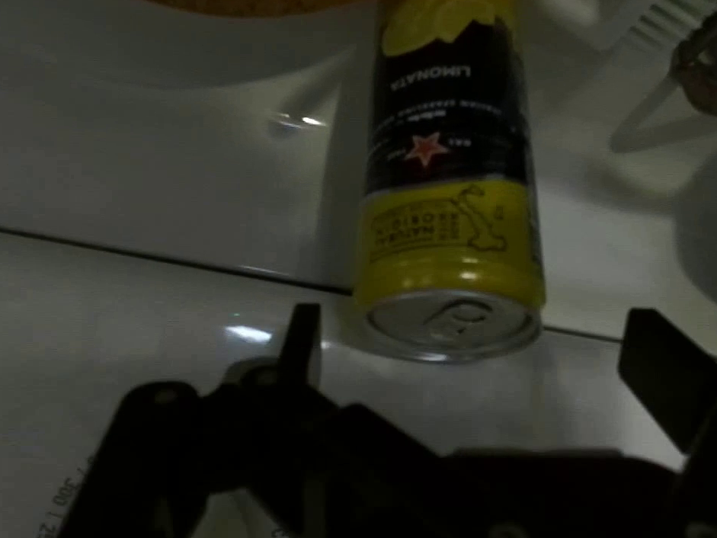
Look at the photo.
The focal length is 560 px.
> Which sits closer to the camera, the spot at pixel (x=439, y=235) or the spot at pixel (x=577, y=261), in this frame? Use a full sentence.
Looking at the spot at pixel (x=439, y=235) and the spot at pixel (x=577, y=261), what sits nearer the lens is the spot at pixel (x=439, y=235).
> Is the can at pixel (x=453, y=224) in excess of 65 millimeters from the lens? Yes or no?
Yes
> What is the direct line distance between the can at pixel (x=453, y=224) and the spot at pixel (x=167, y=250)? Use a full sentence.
A straight line from the can at pixel (x=453, y=224) to the spot at pixel (x=167, y=250) would be 122 millimeters long.
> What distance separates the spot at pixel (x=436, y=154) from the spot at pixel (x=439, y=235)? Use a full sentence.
A straight line from the spot at pixel (x=436, y=154) to the spot at pixel (x=439, y=235) would be 27 millimeters long.
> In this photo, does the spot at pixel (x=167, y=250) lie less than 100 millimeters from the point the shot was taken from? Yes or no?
No
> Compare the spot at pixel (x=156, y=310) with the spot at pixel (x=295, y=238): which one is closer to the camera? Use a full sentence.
Of the spot at pixel (x=156, y=310) and the spot at pixel (x=295, y=238), the one in front from the camera's view is the spot at pixel (x=156, y=310).
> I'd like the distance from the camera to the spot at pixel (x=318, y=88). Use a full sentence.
Measured from the camera, the spot at pixel (x=318, y=88) is 241 millimeters away.
